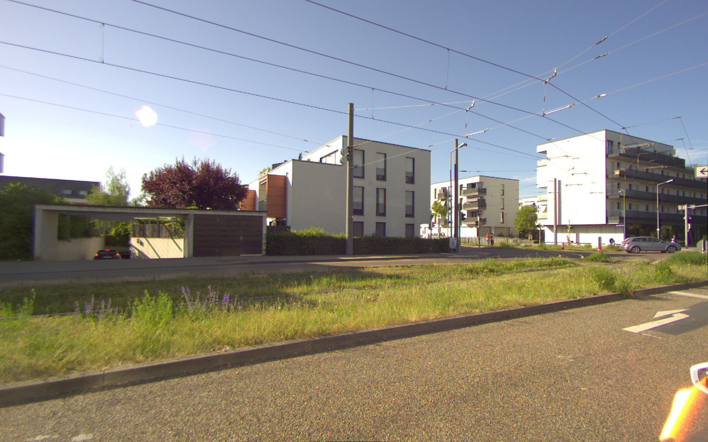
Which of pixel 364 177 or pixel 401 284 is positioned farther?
pixel 364 177

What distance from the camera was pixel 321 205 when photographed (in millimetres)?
28103

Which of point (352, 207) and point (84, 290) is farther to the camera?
point (352, 207)

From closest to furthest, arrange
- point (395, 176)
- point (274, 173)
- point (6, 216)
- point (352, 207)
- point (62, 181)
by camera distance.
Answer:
point (6, 216) → point (274, 173) → point (352, 207) → point (395, 176) → point (62, 181)

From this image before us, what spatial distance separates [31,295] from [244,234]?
14.1 metres

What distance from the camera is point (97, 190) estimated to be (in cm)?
4934

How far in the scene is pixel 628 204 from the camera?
5635 cm

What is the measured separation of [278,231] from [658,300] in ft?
60.9

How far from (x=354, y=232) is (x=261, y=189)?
8273mm

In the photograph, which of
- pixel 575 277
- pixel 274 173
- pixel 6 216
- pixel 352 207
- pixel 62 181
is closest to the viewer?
pixel 575 277

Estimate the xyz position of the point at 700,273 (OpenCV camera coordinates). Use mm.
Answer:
(10573, 1474, 11167)

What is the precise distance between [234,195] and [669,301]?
26.7m

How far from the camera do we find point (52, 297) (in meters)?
7.53

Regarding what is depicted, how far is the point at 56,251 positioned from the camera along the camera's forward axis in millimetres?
19896

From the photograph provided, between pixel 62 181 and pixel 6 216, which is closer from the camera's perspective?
pixel 6 216

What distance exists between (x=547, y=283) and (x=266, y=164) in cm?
2922

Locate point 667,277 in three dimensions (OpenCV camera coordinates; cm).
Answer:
(855, 143, 999)

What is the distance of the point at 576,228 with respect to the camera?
5796cm

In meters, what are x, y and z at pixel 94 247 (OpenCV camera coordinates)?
(-22.35, 1.95, 30.90)

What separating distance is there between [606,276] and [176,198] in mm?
27896

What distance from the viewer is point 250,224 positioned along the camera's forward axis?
2164 cm

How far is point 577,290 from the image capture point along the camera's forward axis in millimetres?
7827

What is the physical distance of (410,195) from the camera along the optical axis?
3318 centimetres
